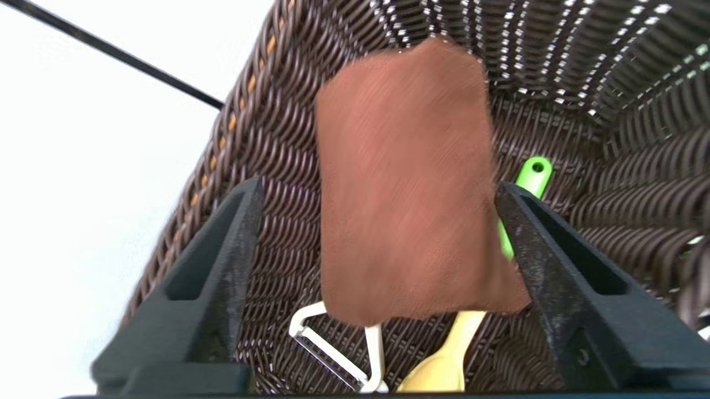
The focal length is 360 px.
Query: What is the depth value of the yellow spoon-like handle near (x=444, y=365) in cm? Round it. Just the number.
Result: 19
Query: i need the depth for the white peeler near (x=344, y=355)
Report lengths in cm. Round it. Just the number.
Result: 23
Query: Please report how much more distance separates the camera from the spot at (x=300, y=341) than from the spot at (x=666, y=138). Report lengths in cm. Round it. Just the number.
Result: 10
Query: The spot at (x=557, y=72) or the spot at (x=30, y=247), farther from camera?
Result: spot at (x=557, y=72)
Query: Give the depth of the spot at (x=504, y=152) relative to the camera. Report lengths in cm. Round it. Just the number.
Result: 21
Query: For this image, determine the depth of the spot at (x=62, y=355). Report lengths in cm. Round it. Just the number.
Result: 17
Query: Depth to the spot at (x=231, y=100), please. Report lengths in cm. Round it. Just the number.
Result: 17
